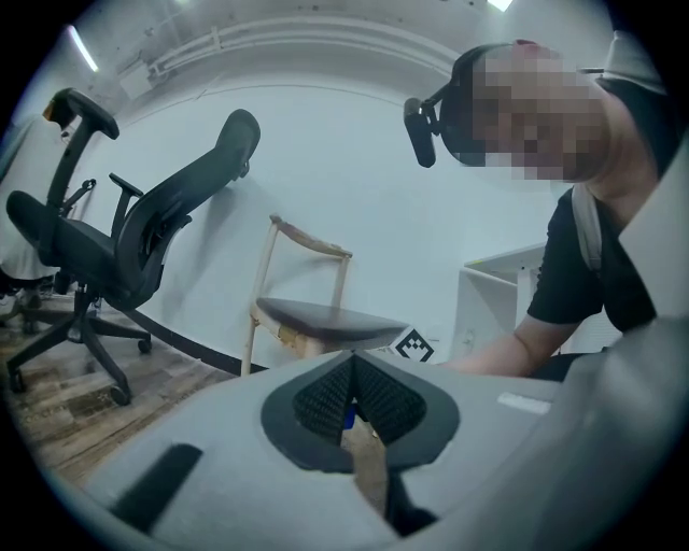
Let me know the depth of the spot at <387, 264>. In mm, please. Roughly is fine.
779
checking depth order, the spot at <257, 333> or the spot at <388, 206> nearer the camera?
spot at <257, 333>
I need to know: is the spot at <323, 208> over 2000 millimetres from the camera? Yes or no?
no
